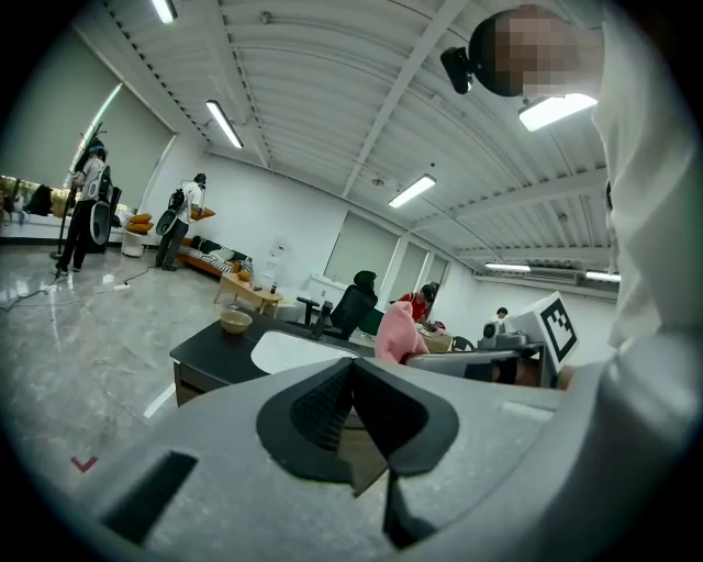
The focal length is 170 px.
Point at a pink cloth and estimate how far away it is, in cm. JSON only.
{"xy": [399, 338], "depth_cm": 13.9}
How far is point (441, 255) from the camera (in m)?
4.426
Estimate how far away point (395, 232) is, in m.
4.094
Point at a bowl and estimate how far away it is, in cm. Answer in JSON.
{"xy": [233, 325], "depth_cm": 48.1}
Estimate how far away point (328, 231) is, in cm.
371.1
